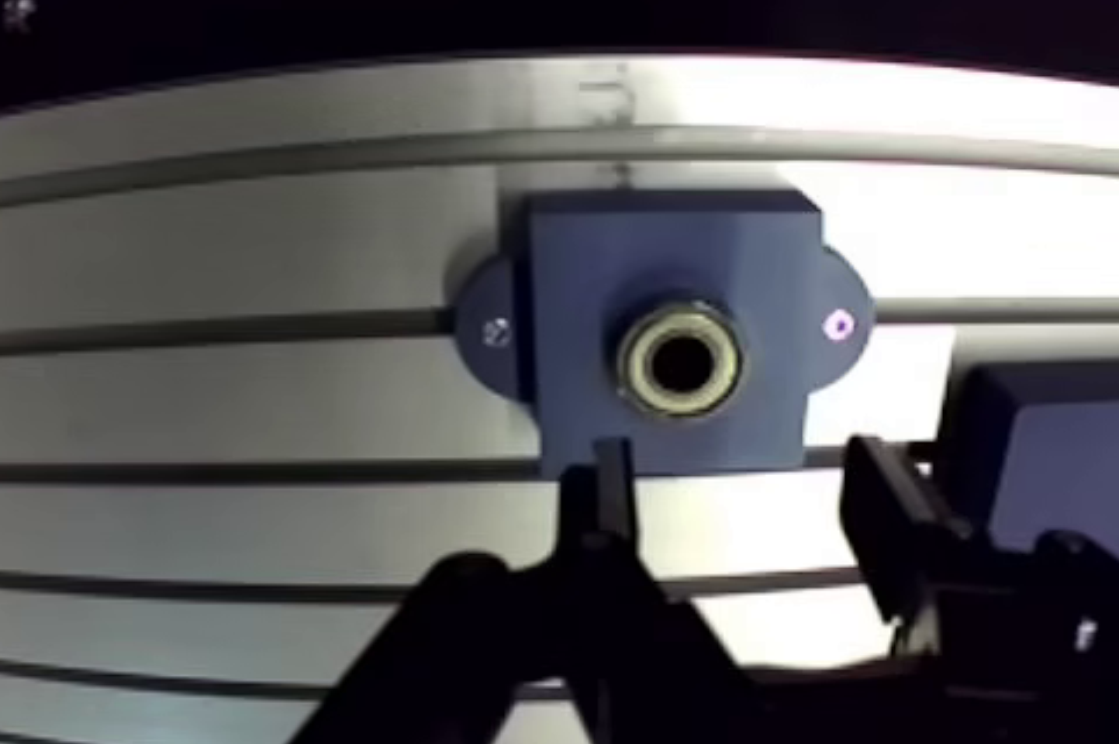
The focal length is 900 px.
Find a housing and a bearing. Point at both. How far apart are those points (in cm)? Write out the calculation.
Housing: pixel (580, 273), depth ≈ 22.4 cm
Bearing: pixel (678, 361), depth ≈ 23.2 cm
Difference in the image plane ≈ 3.4 cm
Depth difference = 23.2 − 22.4 = 0.8 cm
Distance = √(difference in the image plane² + depth difference²) = √(3.4² + 0.8²) = 3.5 cm
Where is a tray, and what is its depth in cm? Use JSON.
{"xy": [1103, 459], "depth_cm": 27.7}
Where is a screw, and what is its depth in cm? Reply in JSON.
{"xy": [496, 331], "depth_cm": 24.5}
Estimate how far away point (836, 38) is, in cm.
22.7
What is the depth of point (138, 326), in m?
0.26
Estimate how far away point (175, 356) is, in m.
0.26
